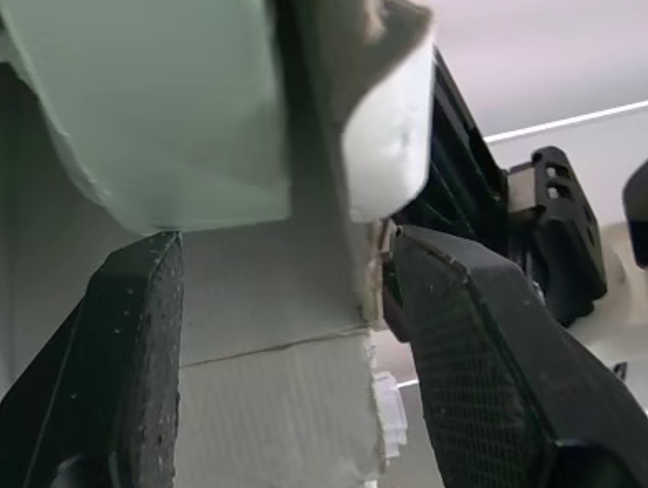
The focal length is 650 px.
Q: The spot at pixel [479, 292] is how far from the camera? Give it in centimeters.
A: 7.4 cm
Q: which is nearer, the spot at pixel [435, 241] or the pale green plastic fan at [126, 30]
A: the pale green plastic fan at [126, 30]
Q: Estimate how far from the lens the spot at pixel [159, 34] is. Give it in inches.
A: 2.6 in
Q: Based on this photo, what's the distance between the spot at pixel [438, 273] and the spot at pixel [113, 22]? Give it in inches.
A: 1.9 in
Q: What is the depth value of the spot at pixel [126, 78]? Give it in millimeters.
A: 69 mm
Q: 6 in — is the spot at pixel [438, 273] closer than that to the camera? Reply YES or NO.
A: YES
